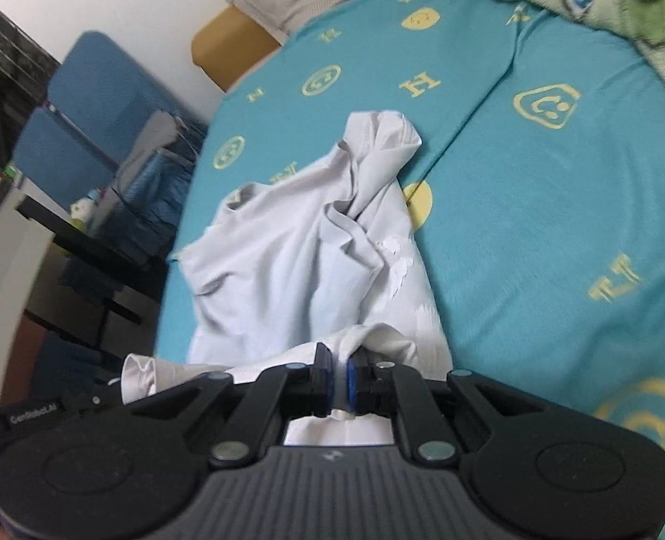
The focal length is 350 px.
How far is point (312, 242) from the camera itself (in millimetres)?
269

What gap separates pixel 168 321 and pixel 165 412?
0.409 meters

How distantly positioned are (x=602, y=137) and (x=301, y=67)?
21.60 inches

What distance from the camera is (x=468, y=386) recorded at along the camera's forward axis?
0.082m

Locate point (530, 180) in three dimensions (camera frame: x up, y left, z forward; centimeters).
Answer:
(7.1, -15.6, 24.0)

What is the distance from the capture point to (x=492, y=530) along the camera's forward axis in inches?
1.42

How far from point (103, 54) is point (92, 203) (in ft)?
1.830

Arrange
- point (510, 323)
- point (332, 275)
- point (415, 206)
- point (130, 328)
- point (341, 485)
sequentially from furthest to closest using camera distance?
point (130, 328), point (415, 206), point (332, 275), point (510, 323), point (341, 485)

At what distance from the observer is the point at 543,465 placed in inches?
1.82

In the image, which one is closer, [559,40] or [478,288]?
[478,288]

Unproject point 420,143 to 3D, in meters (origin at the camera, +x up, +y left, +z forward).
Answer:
(0.109, -0.076, 0.283)

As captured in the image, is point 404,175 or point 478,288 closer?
point 478,288

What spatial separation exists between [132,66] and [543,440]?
4.455 ft

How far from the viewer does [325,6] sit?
65.4cm

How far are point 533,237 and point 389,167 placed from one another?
12.9 centimetres

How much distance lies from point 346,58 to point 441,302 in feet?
1.538

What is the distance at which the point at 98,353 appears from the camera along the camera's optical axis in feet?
3.410

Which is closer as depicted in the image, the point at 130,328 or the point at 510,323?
the point at 510,323

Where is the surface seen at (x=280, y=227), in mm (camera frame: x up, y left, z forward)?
(38, 46, 306)

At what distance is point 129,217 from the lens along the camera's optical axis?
0.925 m

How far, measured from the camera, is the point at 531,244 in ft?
0.700

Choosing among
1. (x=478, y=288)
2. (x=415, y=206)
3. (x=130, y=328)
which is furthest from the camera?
(x=130, y=328)

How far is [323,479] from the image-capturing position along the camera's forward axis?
5.0cm
